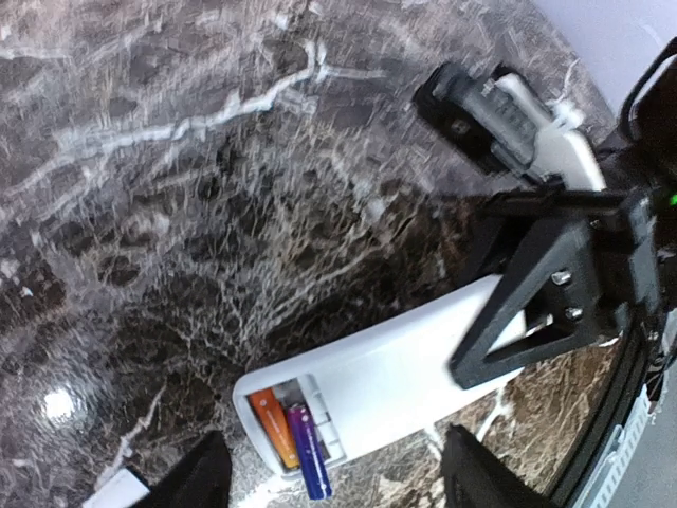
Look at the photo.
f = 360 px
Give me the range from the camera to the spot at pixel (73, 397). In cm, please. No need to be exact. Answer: 12 cm
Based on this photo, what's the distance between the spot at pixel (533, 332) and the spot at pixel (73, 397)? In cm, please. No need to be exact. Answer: 22 cm
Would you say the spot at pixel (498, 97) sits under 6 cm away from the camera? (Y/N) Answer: N
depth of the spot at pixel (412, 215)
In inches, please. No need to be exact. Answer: 8 in
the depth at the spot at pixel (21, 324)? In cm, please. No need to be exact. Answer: 12 cm
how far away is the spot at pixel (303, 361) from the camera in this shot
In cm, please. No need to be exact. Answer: 14 cm
